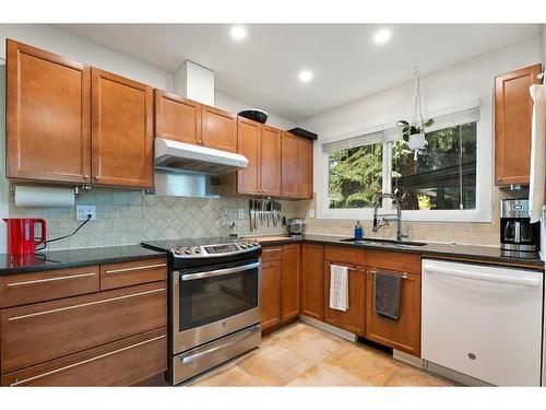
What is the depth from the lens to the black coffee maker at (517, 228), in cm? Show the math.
Edges: (520, 198), (520, 251)
True span across the line of sight ≈ 38.9 cm
Span in pixels = 251 − 198 = 53 px
Focal length ≈ 260 px
Depth = focal length × true span / span in pixels = 260 × 38.9 / 53 = 190.8 cm
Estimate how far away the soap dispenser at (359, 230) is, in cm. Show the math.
Edges: (359, 221), (359, 239)
True span across the line of sight ≈ 20.6 cm
Span in pixels = 239 − 221 = 18 px
Depth = focal length × true span / span in pixels = 260 × 20.6 / 18 = 297.6 cm
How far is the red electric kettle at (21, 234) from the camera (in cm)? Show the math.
Edges: (6, 236), (46, 236)
True span across the line of sight ≈ 24.9 cm
Span in pixels = 46 − 6 = 40 px
Depth = focal length × true span / span in pixels = 260 × 24.9 / 40 = 161.8 cm
